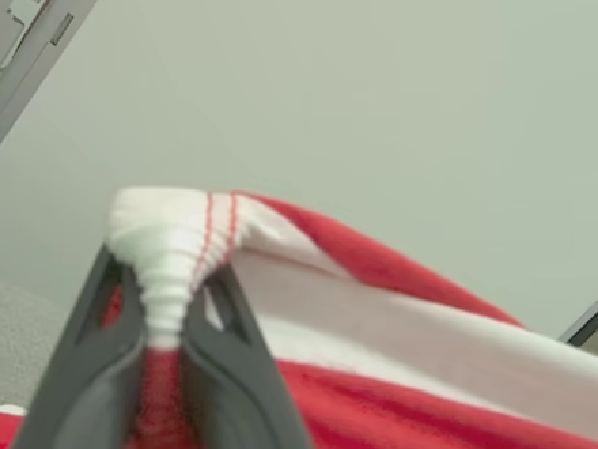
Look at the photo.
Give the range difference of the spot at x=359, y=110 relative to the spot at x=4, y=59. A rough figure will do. 213 mm
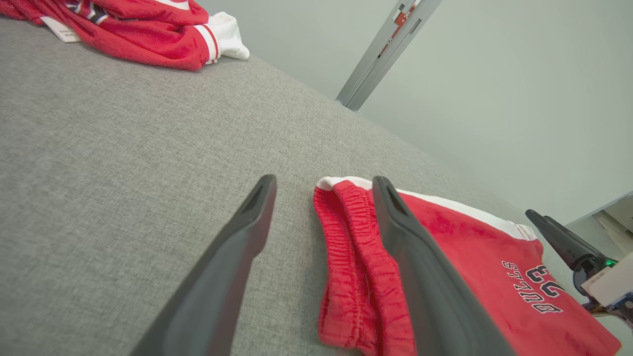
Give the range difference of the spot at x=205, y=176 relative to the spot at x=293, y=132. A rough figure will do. -76 mm
